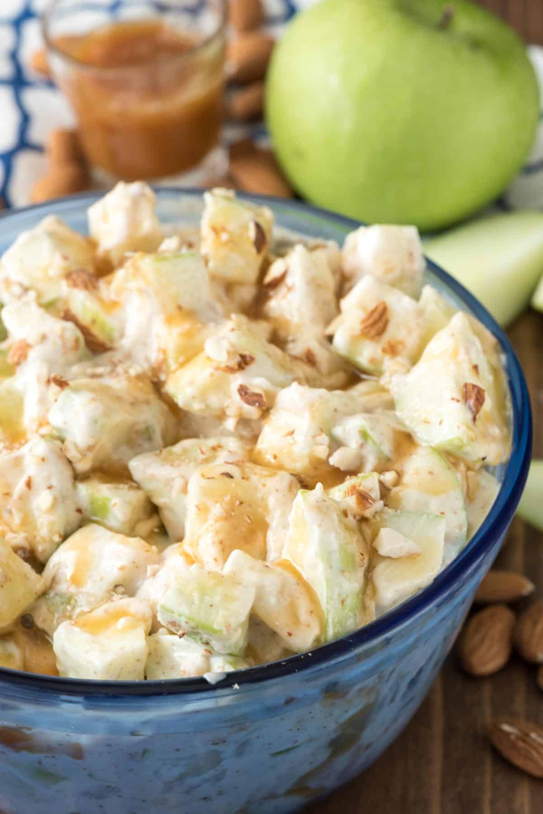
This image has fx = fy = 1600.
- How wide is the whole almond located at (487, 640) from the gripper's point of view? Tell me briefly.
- Around 13 mm, I'd say.
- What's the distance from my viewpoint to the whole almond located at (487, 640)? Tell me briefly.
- Looks like 402 mm.
